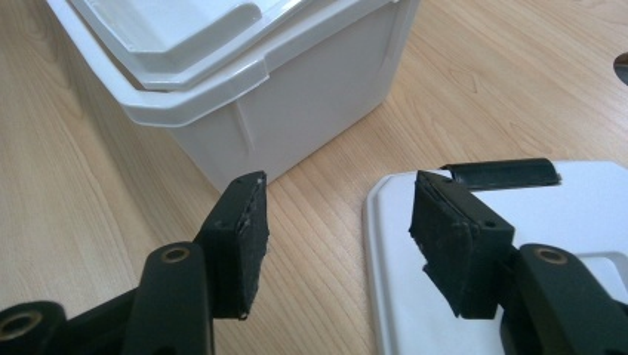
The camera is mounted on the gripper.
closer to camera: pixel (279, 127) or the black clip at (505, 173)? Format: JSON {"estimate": "pixel (279, 127)"}
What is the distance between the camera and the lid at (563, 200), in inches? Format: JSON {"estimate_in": 7.9}
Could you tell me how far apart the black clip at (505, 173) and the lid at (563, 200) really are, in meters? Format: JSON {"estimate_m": 0.037}
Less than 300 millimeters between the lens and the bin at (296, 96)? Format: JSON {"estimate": true}
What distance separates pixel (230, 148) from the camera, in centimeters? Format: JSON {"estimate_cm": 16.7}
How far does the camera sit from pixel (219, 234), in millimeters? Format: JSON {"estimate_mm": 72}
